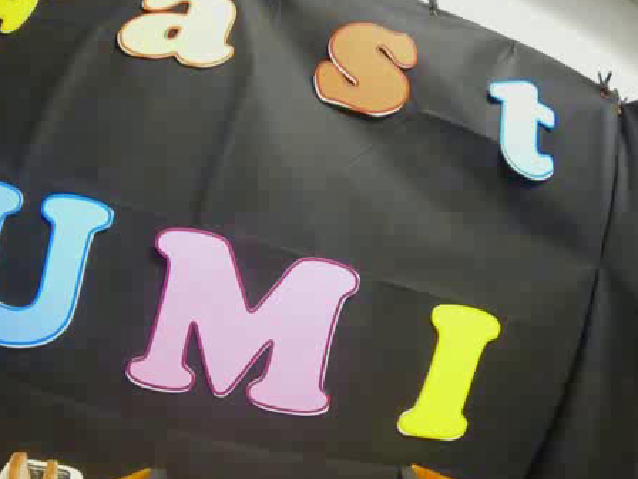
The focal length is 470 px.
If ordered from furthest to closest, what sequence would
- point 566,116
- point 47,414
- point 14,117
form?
1. point 566,116
2. point 14,117
3. point 47,414

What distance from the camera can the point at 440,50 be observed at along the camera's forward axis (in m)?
0.984

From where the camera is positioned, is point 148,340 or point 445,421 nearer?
point 148,340

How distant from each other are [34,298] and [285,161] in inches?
20.57

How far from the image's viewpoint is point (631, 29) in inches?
51.76

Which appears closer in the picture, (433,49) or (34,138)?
(34,138)

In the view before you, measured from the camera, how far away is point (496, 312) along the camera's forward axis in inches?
35.02

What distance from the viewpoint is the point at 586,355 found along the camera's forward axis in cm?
92.2

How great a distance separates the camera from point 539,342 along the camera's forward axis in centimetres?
90.8

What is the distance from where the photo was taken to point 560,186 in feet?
3.244

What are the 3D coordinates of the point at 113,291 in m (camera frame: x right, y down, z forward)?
(-0.342, 0.093, 0.720)

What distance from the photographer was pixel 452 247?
2.913 ft

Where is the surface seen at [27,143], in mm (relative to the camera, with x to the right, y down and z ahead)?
(-526, -219, 722)

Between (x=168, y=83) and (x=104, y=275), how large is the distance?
0.426m

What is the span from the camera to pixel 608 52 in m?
1.233

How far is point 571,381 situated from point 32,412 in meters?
1.124

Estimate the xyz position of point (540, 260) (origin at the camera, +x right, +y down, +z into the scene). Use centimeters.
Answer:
(48.4, 4.0, 93.9)

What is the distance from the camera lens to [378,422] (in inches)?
31.18

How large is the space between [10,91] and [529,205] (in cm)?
110.6

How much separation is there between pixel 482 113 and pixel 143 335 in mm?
868

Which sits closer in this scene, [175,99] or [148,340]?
[148,340]

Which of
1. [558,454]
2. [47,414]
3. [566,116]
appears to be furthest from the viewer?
[566,116]

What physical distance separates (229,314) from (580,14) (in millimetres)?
1566
